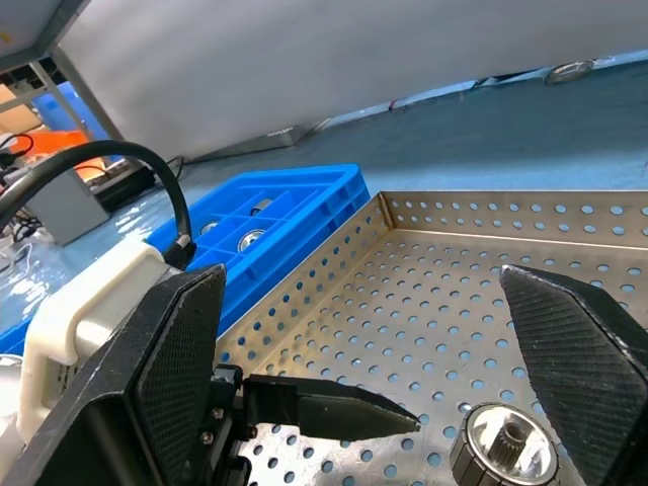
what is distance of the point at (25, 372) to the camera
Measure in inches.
4.2
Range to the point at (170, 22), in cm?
83.4
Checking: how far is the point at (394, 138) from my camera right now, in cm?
56.0
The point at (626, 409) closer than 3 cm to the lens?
Nope
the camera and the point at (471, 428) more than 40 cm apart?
Nope
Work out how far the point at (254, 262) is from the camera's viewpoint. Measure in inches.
11.7
